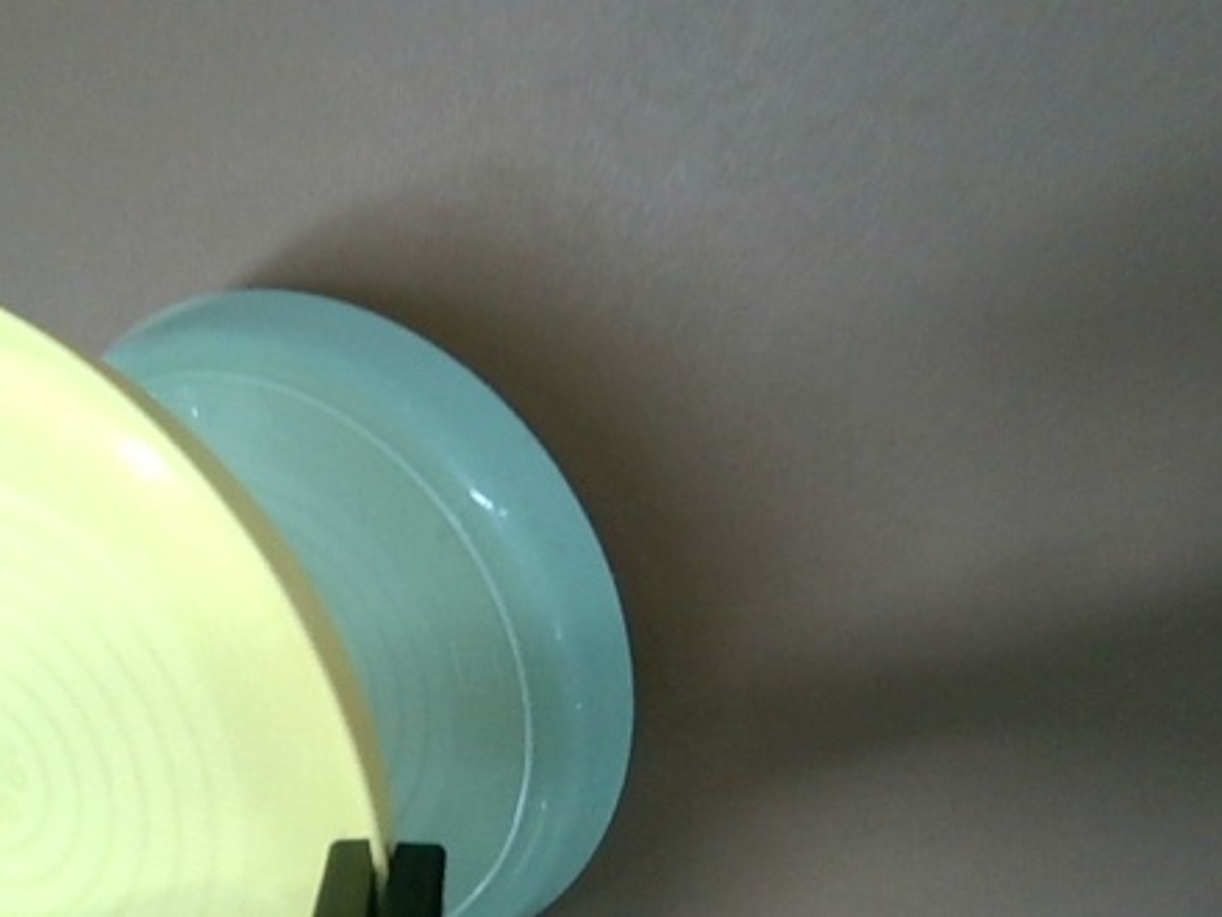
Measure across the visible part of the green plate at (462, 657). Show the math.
Actual size ~ 15.1 cm
Edges: (261, 289), (591, 855)
Apparent size = sqrt((591 - 261)**2 + (855 - 289)**2) = 655 px
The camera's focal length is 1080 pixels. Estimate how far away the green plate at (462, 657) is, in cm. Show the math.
Distance from the camera = focal length * actual size / apparent size = 1080 * 15.1 / 655 = 24.9 cm
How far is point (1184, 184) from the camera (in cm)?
17.1
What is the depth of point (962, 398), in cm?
19.4
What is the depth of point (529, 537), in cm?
23.1
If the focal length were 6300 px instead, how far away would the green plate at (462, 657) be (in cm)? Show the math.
Distance from the camera = focal length * actual size / apparent size = 6300 * 15.1 / 655 = 145.2 cm
